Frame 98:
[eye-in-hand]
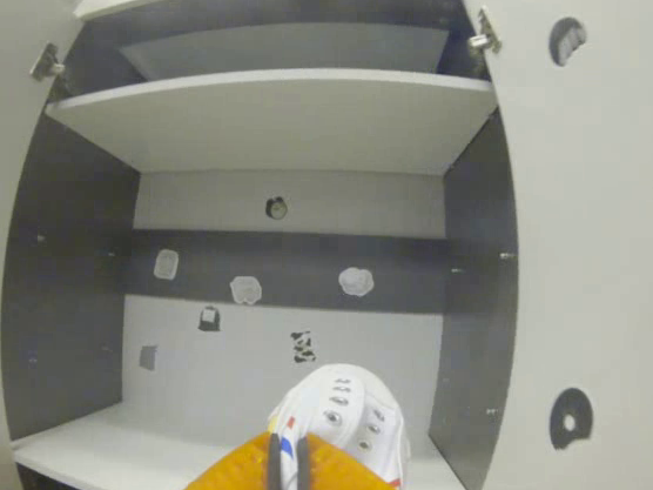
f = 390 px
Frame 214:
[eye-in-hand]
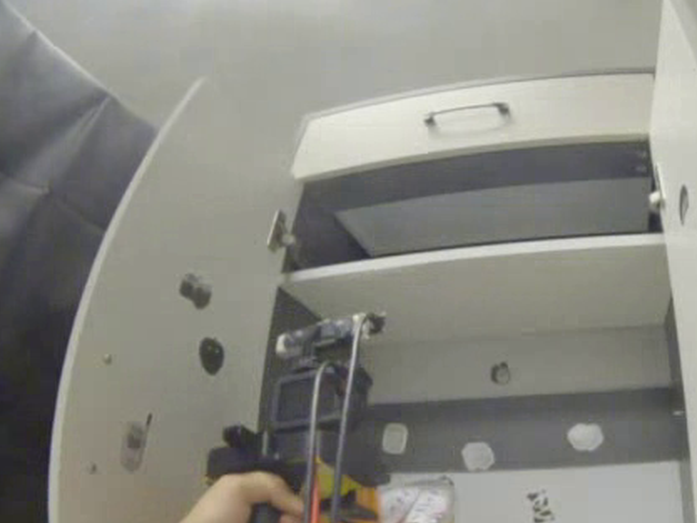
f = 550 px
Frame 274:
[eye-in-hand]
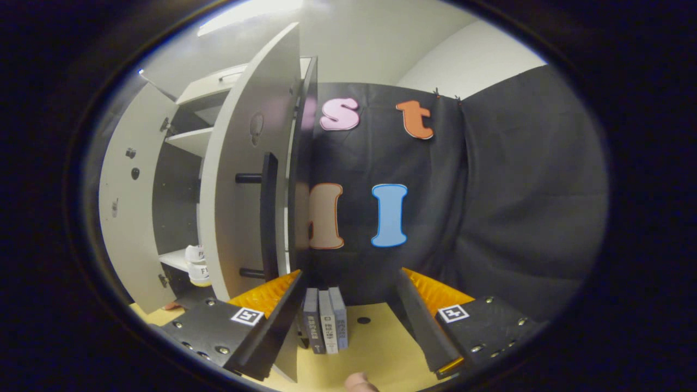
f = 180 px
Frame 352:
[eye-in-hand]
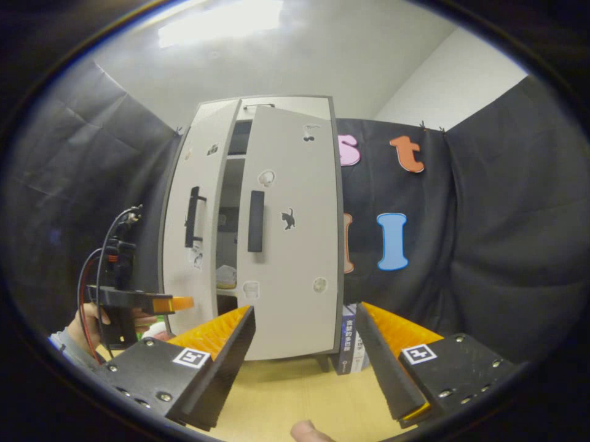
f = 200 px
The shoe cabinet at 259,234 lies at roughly 395 mm from the camera.
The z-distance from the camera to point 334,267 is 457 mm.
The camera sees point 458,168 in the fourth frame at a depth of 816 mm.
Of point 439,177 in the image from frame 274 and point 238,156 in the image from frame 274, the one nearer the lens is point 238,156 in the image from frame 274.
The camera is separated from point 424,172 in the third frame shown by 772 mm.
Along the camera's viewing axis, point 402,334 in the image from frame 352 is 86 mm out.
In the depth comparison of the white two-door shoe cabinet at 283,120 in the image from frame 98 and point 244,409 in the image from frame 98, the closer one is the white two-door shoe cabinet at 283,120 in the image from frame 98.
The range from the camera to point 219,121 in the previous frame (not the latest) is 102 mm.
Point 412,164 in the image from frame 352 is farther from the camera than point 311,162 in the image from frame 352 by 423 mm.
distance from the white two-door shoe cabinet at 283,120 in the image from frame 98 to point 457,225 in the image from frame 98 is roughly 267 mm
